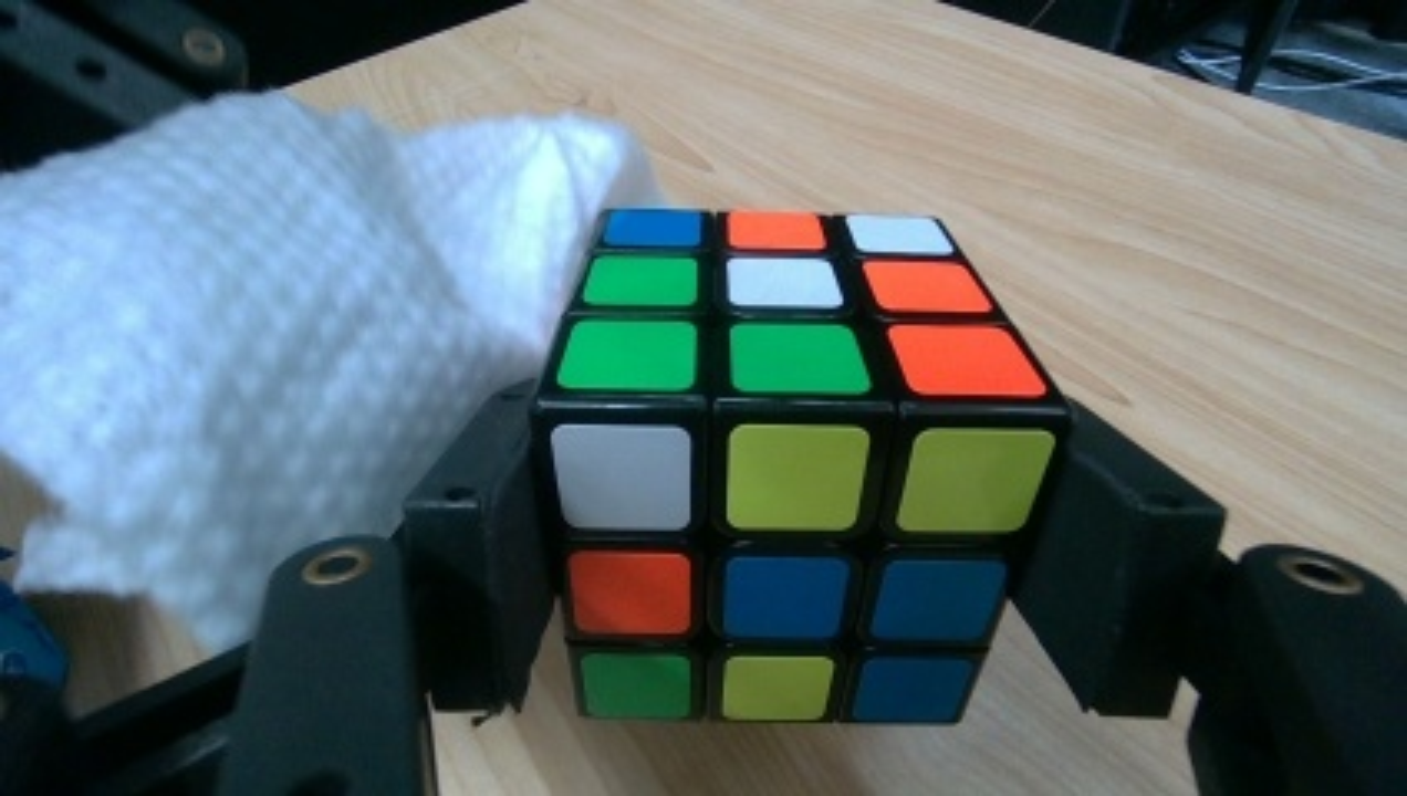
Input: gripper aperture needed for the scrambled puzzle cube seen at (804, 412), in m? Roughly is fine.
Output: roughly 0.05 m
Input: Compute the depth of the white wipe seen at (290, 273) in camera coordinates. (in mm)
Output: It's 84 mm away.
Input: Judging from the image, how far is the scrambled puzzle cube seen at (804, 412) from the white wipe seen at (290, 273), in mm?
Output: Around 62 mm, point to point.
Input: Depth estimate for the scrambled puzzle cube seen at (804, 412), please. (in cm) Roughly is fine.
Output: About 7 cm.
